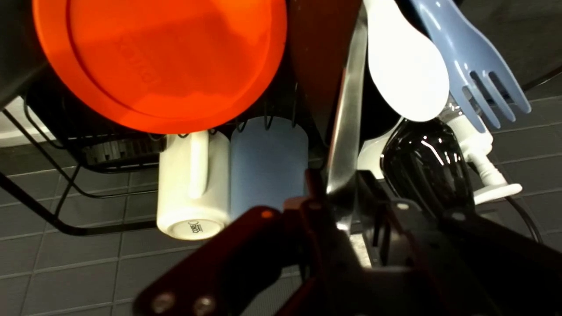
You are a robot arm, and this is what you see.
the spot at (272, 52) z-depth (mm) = 244
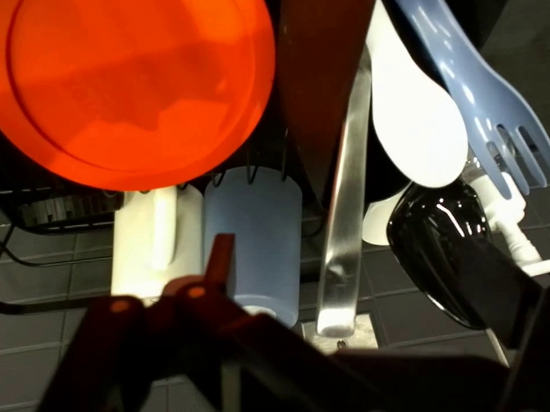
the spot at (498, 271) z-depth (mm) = 136
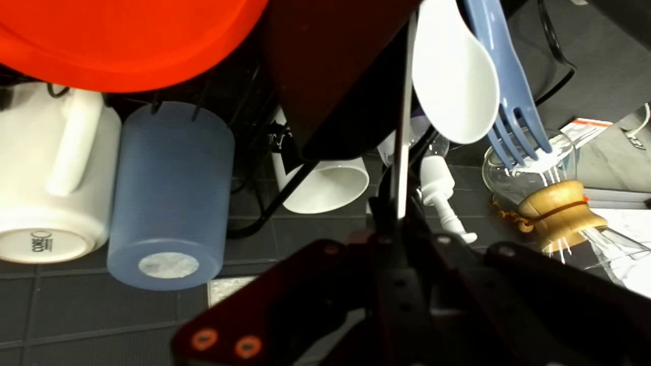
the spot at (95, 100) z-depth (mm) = 222
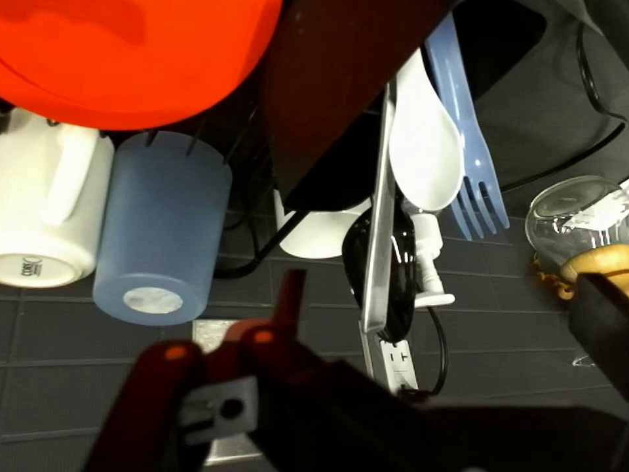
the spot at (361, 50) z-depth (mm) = 204
